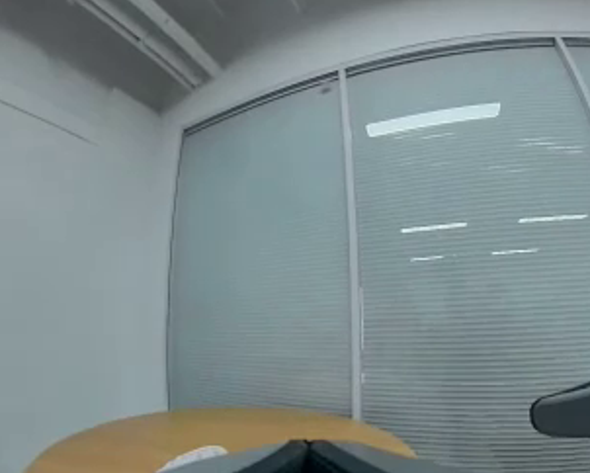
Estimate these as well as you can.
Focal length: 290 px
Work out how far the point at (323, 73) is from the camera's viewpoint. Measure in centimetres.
165.8 centimetres.
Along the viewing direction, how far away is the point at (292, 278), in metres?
1.357 metres.
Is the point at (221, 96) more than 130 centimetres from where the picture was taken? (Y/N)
Y.
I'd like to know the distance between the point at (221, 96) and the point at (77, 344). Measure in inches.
70.9 inches.
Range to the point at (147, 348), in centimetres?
160.9 centimetres.
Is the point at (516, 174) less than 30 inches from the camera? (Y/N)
N.
